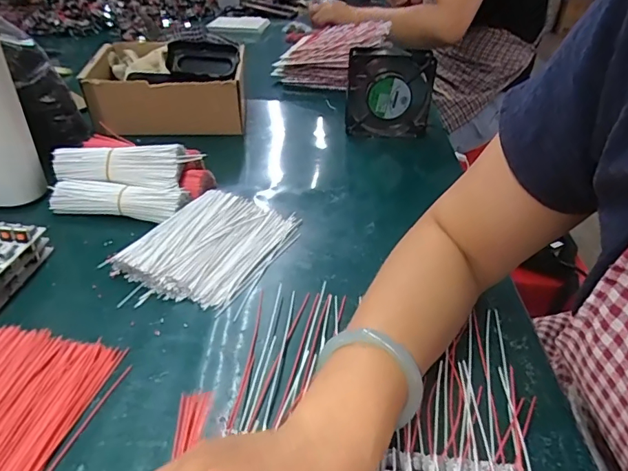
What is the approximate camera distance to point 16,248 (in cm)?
41.5

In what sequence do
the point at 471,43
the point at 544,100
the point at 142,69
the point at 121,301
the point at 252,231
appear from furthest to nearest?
the point at 471,43 → the point at 142,69 → the point at 252,231 → the point at 121,301 → the point at 544,100

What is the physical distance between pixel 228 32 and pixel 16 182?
33.96 inches

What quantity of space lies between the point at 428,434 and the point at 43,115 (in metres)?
0.560

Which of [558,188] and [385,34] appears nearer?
[558,188]

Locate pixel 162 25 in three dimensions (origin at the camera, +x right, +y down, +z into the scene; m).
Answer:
(-0.443, -0.616, 1.374)

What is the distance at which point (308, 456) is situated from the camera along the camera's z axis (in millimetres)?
223

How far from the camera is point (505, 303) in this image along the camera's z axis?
0.412 meters

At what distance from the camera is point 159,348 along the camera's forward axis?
372 millimetres

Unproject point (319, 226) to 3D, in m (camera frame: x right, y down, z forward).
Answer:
(0.006, -0.010, 0.518)

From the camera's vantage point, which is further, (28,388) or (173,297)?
(173,297)

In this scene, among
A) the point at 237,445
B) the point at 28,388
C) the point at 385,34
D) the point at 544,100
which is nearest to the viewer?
the point at 237,445

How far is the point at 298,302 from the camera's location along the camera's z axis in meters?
0.417

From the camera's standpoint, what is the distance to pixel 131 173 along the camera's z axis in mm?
521

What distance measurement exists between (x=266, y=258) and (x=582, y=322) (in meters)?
0.287

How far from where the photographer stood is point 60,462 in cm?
29.4

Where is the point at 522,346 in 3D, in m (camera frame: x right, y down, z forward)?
(0.169, 0.090, 0.380)

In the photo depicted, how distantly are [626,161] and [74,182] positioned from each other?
19.89 inches

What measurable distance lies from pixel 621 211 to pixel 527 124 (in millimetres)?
81

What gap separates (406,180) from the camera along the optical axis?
2.492ft

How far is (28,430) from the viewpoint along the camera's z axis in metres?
0.302

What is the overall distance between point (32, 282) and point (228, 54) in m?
0.445

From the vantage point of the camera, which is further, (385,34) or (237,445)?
(385,34)
